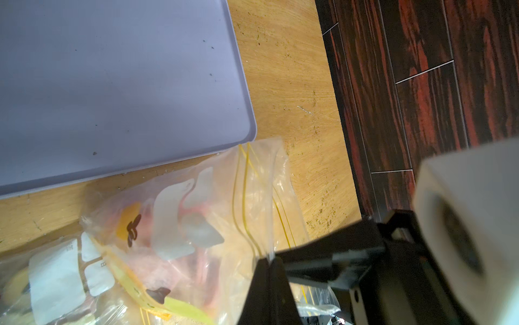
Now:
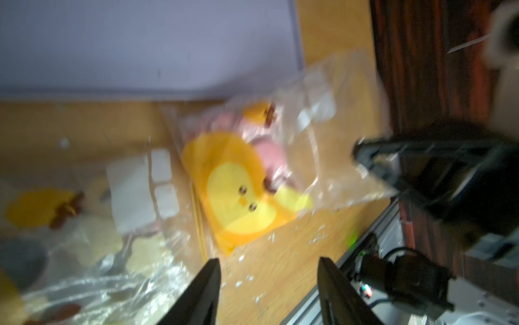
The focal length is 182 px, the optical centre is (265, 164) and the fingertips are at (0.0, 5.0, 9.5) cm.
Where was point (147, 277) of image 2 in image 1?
out of view
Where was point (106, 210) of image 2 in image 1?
[27, 303]
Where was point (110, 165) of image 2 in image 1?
[35, 257]
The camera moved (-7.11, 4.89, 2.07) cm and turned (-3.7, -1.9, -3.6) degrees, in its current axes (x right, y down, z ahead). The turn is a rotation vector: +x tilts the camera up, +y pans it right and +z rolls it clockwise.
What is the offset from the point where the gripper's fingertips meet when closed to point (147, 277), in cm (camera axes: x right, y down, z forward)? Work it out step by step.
In image 1: out of view, so can't triangulate
Estimated depth ≈ 14.8 cm
Right of the camera ≈ -9.7 cm
Down from the camera ≈ 8.6 cm
From the fingertips = (right, down, depth) - fingertips = (-9.7, 8.6, 14.8) - (0.0, 5.0, 9.5) = (-9.7, 3.6, 5.3) cm
Is that point where the fingertips would close? no
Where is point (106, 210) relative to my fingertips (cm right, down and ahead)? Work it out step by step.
In image 1: (27, 303)
Lens distortion: small
Without the rotation = (27, 303) rotated by (3.7, 1.9, 3.6) degrees = (45, 267)
Disparity in x = 45 - 106 = -61 px
Pixels from centre = 45 - 265 = -220 px
Depth = (focal length × move right - pixels from centre × move ahead) / disparity = (182 × (-7.11) - (-220) × 2.07) / (-61) = (-1294.02 - (-455.4)) / (-61) = -838.62 / (-61) = 13.7 cm
Right of the camera ≈ -12.0 cm
Down from the camera ≈ 3.2 cm
From the fingertips = (right, down, depth) - fingertips = (-12.0, 3.2, 13.7) - (0.0, 5.0, 9.5) = (-12.0, -1.8, 4.2) cm
Is that point where the fingertips would close? no
